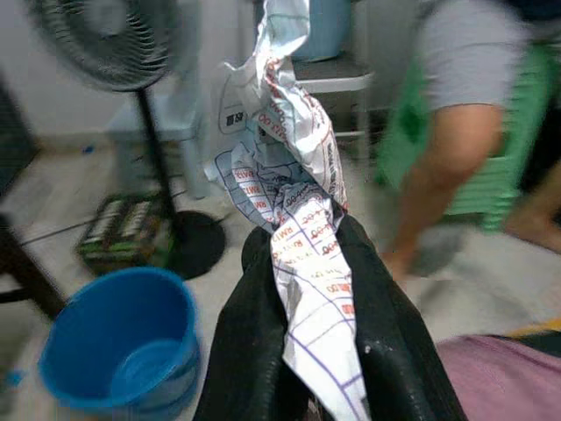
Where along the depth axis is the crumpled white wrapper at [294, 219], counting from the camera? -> approximately 71 mm
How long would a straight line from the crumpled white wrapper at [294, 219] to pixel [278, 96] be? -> approximately 24 mm
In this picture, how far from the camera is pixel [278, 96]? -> approximately 67 mm
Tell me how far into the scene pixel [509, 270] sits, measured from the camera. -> approximately 987 mm
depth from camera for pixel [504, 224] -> approximately 1075 mm
